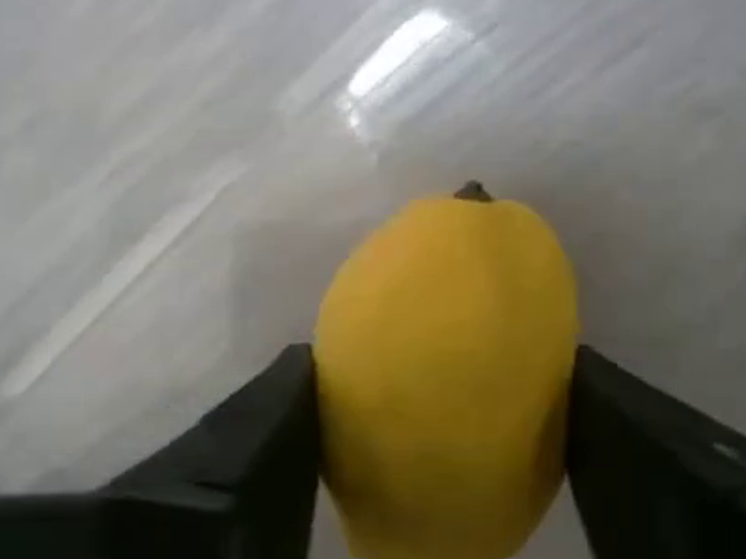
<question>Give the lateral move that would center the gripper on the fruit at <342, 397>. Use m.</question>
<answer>0.016m left or so.</answer>
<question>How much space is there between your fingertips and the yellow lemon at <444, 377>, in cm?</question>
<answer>Approximately 2.3cm.</answer>
